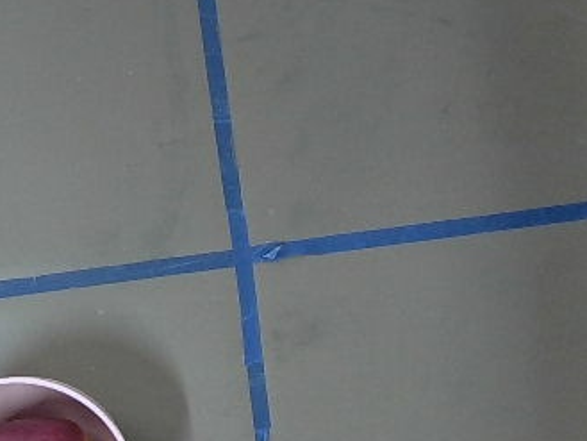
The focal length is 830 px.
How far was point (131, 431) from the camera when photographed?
0.467m

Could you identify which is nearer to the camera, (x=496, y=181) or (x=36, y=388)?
(x=36, y=388)

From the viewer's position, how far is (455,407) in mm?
483

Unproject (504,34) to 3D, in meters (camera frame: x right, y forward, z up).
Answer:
(0.115, 0.479, 0.102)

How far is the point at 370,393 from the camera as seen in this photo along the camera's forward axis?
0.478 metres

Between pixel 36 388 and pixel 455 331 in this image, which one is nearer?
pixel 36 388

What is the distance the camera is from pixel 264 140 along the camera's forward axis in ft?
1.534

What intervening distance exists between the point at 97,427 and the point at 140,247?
0.105m

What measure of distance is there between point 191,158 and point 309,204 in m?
0.071

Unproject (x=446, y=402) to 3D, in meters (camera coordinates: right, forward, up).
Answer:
(0.089, 0.483, -0.106)

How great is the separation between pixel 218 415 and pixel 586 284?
224 mm

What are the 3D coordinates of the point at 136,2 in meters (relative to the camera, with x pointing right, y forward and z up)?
(-0.086, 0.458, 0.118)

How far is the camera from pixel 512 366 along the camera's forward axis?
0.486m

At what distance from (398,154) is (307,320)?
0.349 feet

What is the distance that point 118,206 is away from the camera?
0.461 meters

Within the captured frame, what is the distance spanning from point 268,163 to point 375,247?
0.077 metres

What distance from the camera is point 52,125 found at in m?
0.455

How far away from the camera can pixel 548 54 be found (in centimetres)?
48.2

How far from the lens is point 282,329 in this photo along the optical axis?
0.472 meters

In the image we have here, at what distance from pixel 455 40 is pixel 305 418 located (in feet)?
0.750
